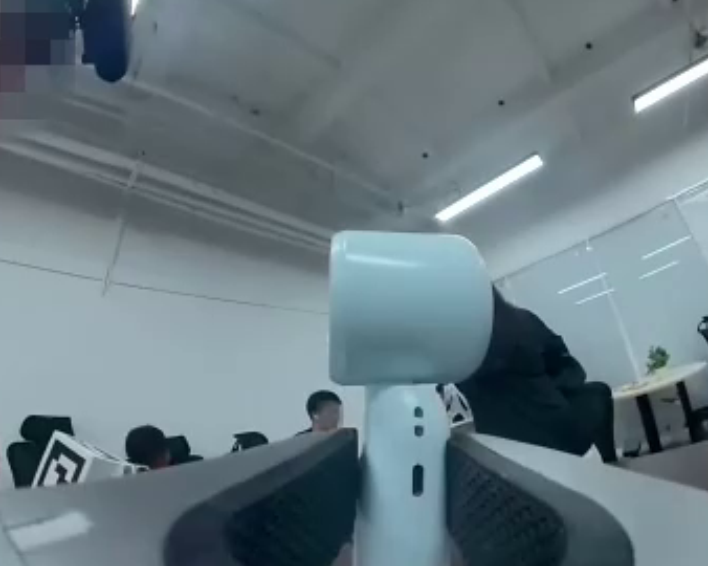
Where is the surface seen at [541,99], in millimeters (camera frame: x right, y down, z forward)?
(1854, -1892, 2584)

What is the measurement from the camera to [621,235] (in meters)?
2.729

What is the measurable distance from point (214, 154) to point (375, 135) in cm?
171.8

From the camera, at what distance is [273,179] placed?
11.370 ft

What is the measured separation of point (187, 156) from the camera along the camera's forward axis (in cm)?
285.4

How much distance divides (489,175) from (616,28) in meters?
2.252

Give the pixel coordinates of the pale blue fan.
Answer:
(405, 302)

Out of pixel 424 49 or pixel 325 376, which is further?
pixel 325 376

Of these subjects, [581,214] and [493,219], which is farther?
[493,219]

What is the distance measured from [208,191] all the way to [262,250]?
3.339 feet

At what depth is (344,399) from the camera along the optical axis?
3.123 metres

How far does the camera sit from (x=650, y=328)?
2.363m

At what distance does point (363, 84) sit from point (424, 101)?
722mm

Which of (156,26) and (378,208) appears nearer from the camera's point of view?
(156,26)

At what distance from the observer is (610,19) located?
1819mm

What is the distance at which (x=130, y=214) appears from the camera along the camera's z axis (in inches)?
95.78

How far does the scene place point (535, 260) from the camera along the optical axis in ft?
11.470

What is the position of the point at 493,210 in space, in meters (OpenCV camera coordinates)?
(1.921, -1.018, 4.054)
